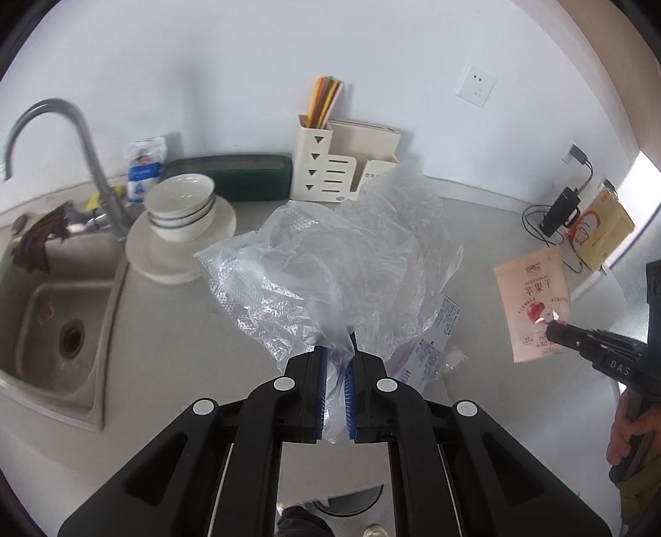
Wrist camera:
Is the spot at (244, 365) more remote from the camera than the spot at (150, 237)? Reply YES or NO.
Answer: NO
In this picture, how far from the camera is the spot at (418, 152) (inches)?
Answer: 21.9
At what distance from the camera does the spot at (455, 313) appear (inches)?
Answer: 13.8
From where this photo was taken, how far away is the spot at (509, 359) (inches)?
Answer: 14.6
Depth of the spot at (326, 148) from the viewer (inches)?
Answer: 16.8
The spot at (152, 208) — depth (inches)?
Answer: 12.2
